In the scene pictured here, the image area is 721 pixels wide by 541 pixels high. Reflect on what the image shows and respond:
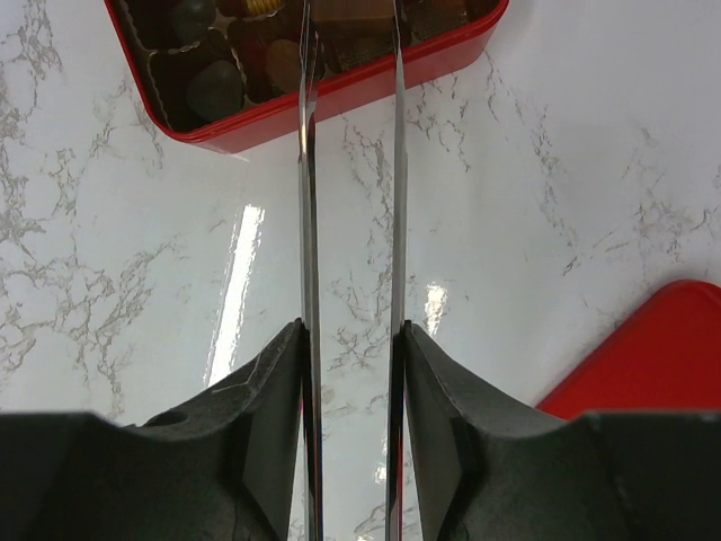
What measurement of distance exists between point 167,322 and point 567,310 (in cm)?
25.6

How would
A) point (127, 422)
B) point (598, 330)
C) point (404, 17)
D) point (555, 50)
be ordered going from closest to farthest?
point (404, 17), point (555, 50), point (598, 330), point (127, 422)

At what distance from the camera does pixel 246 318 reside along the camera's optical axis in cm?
28.7

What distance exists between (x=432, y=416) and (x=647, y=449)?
5.9cm

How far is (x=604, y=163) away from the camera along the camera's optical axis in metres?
0.255

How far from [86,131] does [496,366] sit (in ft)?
0.985

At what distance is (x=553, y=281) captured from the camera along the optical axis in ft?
0.876

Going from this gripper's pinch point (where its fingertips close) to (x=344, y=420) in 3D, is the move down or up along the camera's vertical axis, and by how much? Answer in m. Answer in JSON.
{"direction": "down", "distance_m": 0.078}

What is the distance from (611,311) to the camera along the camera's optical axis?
26.7 centimetres

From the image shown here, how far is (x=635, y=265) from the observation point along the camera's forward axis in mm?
262

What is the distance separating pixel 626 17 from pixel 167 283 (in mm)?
316

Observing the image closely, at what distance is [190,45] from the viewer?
8.83 inches

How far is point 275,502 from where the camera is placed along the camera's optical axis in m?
0.093

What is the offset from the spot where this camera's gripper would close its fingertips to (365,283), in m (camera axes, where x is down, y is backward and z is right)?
(-0.013, -0.128, 0.006)

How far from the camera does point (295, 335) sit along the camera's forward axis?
131 mm

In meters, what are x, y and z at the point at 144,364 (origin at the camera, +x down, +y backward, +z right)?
(0.063, -0.298, -0.145)

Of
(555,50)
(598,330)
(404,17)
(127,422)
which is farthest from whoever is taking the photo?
(127,422)

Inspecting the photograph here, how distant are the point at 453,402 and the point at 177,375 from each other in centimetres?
26.2

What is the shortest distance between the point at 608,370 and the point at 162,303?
0.286 metres

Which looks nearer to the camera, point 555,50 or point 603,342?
point 555,50

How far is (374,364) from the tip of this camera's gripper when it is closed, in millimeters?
141

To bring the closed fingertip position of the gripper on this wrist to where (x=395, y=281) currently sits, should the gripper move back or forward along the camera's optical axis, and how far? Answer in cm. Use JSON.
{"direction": "forward", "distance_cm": 12.3}

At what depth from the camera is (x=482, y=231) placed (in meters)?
0.266

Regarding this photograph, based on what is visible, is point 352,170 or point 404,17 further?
point 352,170

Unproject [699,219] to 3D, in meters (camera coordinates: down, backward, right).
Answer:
(-0.031, -0.255, 0.199)

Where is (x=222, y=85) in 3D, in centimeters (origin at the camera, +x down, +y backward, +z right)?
(-10.4, -24.4, -7.6)
